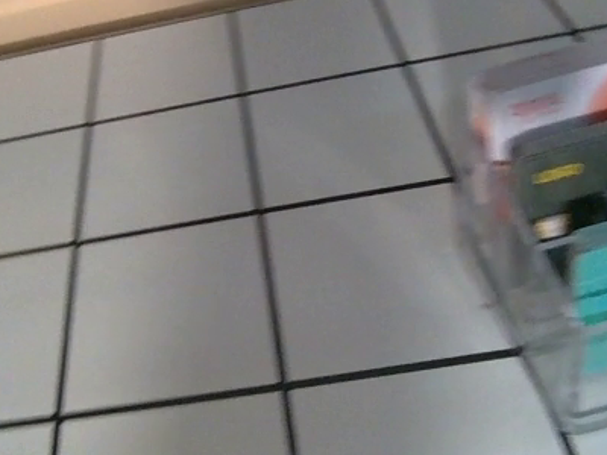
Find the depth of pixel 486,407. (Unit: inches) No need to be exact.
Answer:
9in
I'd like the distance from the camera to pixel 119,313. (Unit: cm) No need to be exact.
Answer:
28cm
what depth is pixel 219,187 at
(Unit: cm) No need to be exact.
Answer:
33cm
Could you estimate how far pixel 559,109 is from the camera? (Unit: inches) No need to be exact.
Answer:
9in
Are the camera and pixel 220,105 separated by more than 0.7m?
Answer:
no
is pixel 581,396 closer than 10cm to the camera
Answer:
no
